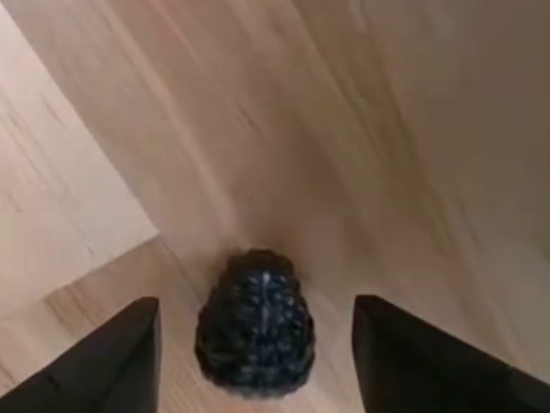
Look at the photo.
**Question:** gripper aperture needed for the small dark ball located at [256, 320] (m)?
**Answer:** 0.022 metres

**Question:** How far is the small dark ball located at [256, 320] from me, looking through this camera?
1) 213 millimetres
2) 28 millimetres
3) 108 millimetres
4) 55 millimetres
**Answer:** 3

